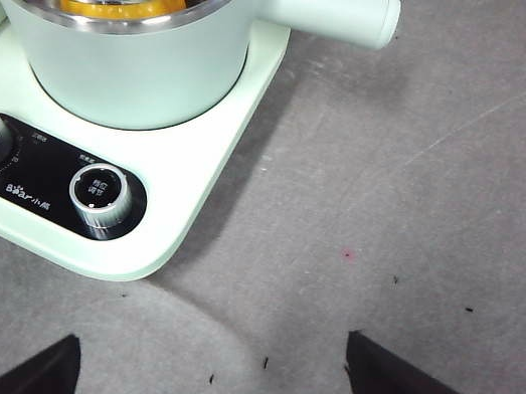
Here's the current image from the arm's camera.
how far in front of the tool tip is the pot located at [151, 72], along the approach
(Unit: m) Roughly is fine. 0.16 m forward.
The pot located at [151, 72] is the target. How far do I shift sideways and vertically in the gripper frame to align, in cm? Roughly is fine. It's 3 cm left and 7 cm up in the gripper's frame.
